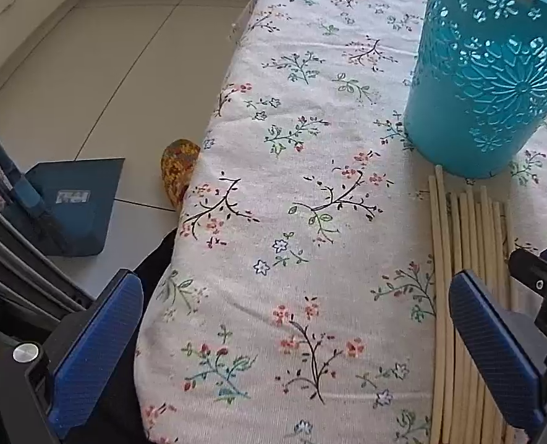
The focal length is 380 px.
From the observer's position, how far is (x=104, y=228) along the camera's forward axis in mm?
713

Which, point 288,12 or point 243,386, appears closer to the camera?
point 243,386

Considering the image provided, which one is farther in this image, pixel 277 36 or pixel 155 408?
pixel 277 36

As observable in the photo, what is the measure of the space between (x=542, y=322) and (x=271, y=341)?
0.138 m

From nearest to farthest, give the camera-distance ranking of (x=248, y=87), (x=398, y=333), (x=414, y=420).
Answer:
1. (x=414, y=420)
2. (x=398, y=333)
3. (x=248, y=87)

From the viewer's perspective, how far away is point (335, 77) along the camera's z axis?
1.027ft

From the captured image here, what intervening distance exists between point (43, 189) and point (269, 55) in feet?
2.181

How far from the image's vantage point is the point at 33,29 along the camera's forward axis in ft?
3.210

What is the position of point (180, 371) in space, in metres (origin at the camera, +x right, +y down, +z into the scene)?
(-0.050, 0.082, 0.191)

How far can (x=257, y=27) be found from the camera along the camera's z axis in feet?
1.134

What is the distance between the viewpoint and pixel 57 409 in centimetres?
6.5

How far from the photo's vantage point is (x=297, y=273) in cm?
22.5

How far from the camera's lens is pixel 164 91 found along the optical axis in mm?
915

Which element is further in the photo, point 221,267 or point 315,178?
point 315,178

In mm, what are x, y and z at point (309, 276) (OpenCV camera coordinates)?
(21, 32, 224)

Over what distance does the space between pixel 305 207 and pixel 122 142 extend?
71.6 centimetres

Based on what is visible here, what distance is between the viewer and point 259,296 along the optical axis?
21.6 cm

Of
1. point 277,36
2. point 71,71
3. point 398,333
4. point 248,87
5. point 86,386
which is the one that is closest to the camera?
point 86,386

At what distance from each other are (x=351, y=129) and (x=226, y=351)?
0.186 metres

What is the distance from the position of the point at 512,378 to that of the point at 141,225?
0.731m

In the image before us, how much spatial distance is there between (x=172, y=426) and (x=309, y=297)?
0.107 metres

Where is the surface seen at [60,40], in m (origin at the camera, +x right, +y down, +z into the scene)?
(-0.744, -0.588, 1.046)

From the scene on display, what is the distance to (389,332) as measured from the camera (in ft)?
0.673
